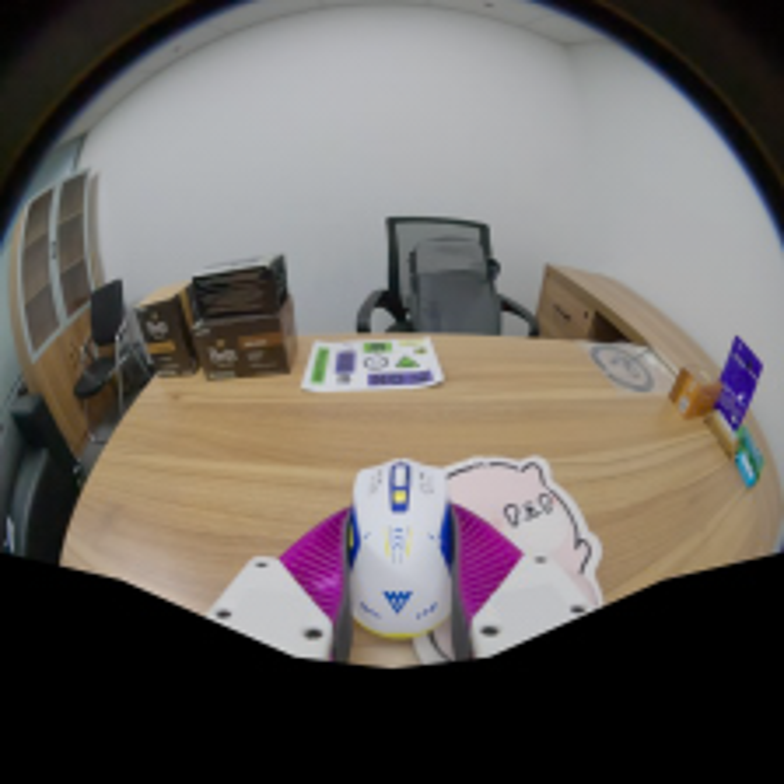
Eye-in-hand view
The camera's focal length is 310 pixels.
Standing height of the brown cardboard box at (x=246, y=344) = 9.5cm
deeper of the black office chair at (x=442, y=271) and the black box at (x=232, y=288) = the black office chair
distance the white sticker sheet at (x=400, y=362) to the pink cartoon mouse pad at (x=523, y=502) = 28.5cm
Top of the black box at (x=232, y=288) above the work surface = 17.1cm
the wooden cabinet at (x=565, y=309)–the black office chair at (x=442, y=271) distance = 53.5cm
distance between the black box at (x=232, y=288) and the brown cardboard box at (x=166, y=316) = 14.0cm
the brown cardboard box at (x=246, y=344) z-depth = 41.2cm
